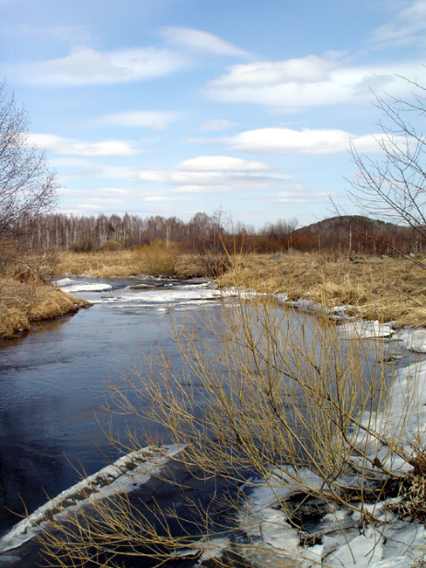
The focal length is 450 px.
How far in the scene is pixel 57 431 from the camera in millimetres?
5922

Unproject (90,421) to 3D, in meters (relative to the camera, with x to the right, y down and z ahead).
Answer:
(-1.71, 1.91, 6.20)

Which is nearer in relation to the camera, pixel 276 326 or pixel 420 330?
pixel 276 326

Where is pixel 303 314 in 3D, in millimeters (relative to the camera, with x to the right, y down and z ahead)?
(751, 250, 3709)

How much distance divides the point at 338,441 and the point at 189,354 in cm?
587

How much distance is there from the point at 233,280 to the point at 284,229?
1618 inches

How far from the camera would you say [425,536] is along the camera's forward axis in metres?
3.07

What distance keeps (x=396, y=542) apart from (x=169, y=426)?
196 cm

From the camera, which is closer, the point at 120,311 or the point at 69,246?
the point at 120,311

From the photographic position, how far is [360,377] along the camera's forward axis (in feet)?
12.1

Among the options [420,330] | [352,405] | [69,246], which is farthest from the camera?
[69,246]

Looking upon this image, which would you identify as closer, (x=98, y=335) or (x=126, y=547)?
(x=126, y=547)

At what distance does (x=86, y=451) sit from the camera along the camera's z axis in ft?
17.5

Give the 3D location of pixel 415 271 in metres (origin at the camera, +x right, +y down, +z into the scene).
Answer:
(7.39, -0.46, 16.25)

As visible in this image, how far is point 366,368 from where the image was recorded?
8039mm

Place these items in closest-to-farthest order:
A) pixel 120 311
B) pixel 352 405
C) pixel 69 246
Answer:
pixel 352 405
pixel 120 311
pixel 69 246

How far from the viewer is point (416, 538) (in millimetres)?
3078

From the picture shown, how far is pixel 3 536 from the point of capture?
3.83 metres

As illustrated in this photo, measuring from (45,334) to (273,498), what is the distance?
9.50 m

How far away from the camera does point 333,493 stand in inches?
128

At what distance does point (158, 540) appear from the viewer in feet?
11.6

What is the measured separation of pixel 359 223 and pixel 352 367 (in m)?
3.70

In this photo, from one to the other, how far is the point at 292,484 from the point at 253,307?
1.84 metres
